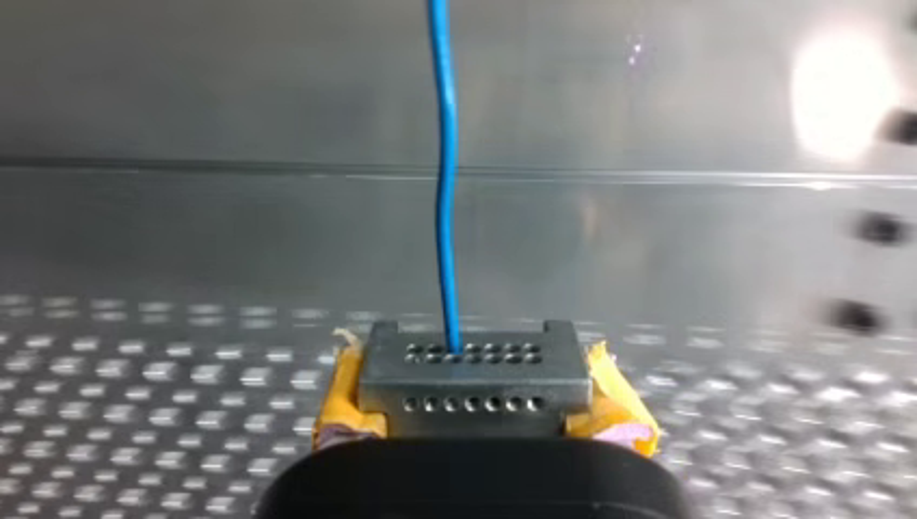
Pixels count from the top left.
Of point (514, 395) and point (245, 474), point (514, 395) is higher.
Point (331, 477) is 146 millimetres above the tabletop.
